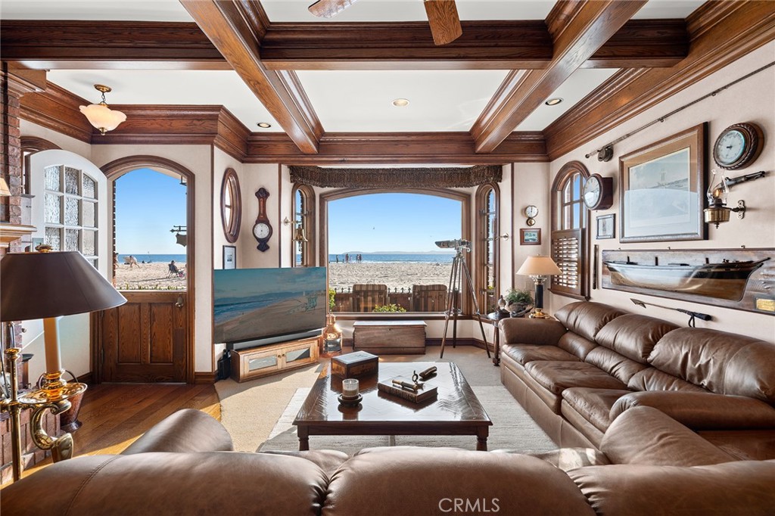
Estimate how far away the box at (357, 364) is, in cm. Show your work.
Opposite edges: (330, 364), (378, 364)
Real size: about 38.7 cm
Size in the image = 378 - 330 = 48 px
Focal length: about 370 px
Distance from the camera = focal length * real size / size in the image = 370 * 38.7 / 48 = 298.3 cm
